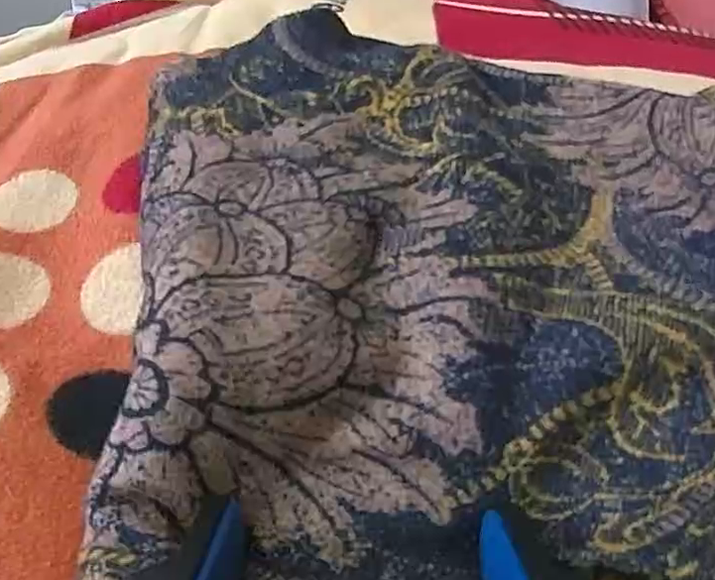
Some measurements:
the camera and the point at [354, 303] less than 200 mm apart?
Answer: yes
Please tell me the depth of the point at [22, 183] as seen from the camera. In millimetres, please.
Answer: 204 mm
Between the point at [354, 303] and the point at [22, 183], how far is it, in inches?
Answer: 5.9 in
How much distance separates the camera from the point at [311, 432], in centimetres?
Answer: 12.4 cm
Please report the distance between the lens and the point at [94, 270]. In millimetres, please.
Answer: 180 mm
